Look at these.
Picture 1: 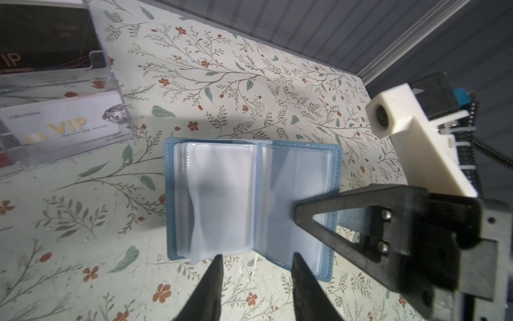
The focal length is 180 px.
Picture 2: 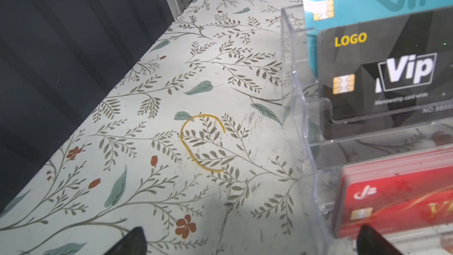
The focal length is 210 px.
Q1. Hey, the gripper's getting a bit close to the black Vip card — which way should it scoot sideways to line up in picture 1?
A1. left

